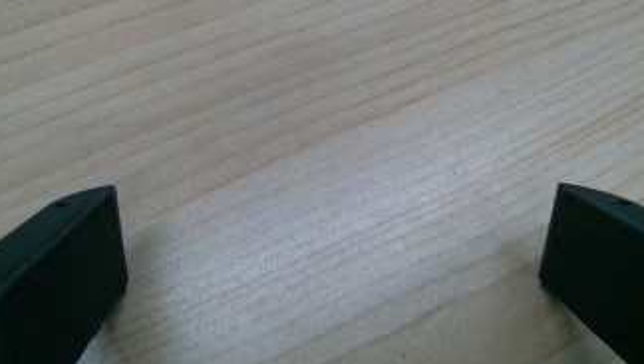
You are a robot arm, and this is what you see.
Compute the depth of point x=100, y=102 in camera coordinates. (Unit: metres) About 0.148 m.
Check whether the distance from the camera to point x=410, y=140 is below 0.3 m. (Y/N) Y
what's the real distance point x=410, y=140 to point x=436, y=146
(Unit: metres) 0.009 m or so.
Tell me if point x=436, y=146 is beyond 0.1 m from the camera. (Y/N) Y
